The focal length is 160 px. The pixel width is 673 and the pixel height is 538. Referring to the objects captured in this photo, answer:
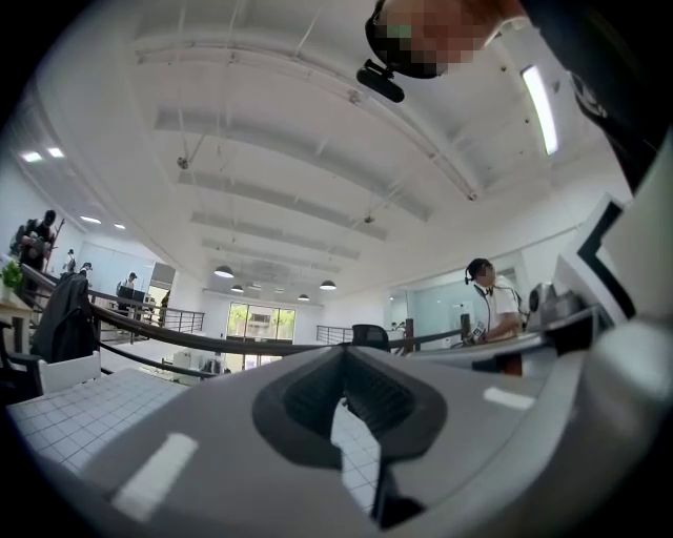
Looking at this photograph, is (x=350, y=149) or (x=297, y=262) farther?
(x=297, y=262)

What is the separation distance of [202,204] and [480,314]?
784.1 centimetres

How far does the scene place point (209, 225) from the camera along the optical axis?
3482 millimetres

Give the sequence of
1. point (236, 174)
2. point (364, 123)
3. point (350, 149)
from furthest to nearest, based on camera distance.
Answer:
point (236, 174) → point (350, 149) → point (364, 123)

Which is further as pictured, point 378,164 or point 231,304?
point 231,304

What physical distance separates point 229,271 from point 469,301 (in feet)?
21.529

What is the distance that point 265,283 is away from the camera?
5730 millimetres

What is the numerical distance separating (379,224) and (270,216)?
2.780m

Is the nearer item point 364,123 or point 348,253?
point 364,123

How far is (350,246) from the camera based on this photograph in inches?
199.37

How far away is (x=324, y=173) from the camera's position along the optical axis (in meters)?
2.586

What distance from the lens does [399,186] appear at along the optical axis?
259.5cm

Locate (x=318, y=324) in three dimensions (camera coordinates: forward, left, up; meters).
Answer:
(5.911, 0.801, -2.136)

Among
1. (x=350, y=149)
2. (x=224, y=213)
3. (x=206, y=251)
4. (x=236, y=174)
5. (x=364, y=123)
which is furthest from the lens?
(x=206, y=251)

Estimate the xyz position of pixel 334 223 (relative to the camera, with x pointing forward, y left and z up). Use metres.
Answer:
(3.738, 0.095, 1.107)

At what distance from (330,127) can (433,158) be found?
1.489m

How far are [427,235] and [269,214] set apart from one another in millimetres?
3858

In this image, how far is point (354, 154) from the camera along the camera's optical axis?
2.162m

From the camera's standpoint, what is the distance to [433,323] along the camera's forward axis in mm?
4572

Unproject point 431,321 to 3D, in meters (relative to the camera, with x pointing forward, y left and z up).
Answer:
(4.656, -3.049, -1.715)

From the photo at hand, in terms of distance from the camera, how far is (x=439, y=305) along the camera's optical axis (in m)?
4.608

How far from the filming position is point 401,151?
6.612ft

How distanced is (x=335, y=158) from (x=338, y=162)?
0.087m
